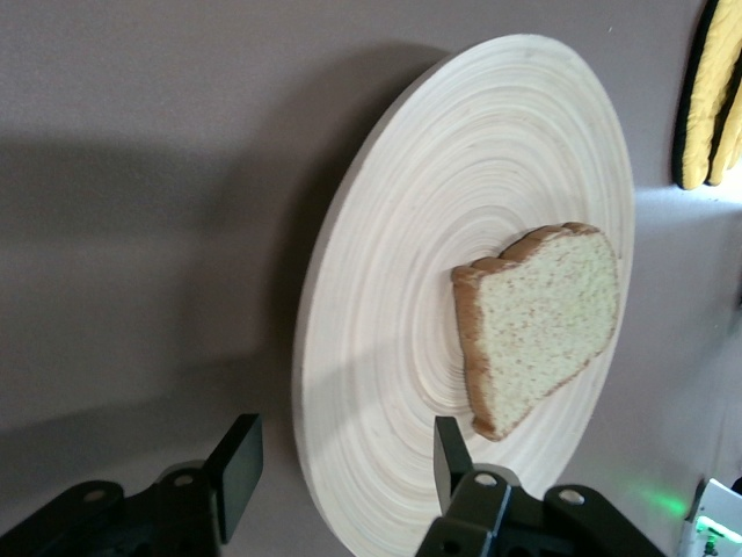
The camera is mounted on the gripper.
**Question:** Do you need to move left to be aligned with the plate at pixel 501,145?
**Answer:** No.

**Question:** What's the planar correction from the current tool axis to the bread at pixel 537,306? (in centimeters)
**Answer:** 11.5 cm to the right, 3.6 cm up.

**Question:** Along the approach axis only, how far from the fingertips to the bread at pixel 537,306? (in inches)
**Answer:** 5.1 in.

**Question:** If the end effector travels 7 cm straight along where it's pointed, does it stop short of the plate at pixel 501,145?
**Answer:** Yes.

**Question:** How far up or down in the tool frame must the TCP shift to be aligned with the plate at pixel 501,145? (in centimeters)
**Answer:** 13.1 cm up.

